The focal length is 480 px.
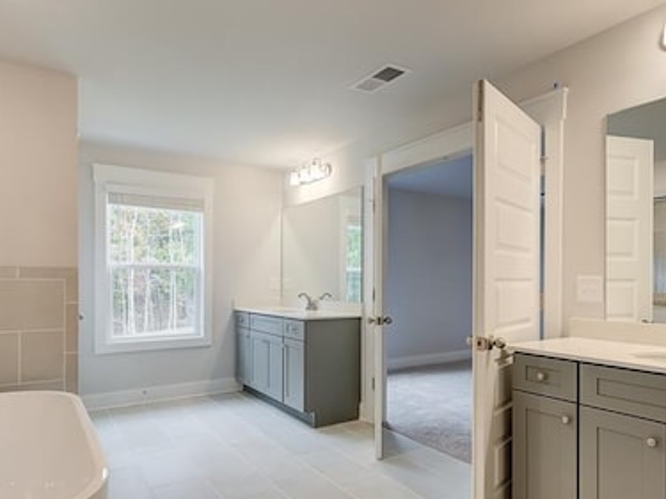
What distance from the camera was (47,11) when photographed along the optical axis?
7.38 feet

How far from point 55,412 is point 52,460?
0.71 feet

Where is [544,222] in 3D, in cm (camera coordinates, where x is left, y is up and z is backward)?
(-109, 13, -249)

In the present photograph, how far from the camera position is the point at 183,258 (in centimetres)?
475

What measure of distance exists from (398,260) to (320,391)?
297cm

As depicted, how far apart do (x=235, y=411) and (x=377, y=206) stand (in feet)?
7.22

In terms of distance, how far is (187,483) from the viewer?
2.67 meters

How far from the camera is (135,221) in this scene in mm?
4534

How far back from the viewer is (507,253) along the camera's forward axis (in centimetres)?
213

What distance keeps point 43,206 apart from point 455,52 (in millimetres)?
2384

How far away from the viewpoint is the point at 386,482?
2694 millimetres

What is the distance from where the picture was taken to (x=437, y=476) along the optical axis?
9.09 ft

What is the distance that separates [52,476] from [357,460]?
1741mm

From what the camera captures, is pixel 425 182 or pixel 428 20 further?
pixel 425 182

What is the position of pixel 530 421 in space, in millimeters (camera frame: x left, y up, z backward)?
(-853, -748, -2016)

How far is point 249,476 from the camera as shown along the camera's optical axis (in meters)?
2.76

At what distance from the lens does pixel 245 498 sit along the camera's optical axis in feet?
8.18

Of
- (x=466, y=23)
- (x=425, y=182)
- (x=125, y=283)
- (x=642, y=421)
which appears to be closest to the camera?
(x=642, y=421)

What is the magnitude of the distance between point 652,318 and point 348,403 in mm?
2403

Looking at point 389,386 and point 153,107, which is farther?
point 389,386

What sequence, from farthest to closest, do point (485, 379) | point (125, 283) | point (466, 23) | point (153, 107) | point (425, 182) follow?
point (425, 182) > point (125, 283) > point (153, 107) > point (466, 23) > point (485, 379)

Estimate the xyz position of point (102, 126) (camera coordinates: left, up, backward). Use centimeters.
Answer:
(178, 93, -388)

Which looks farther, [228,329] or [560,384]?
[228,329]
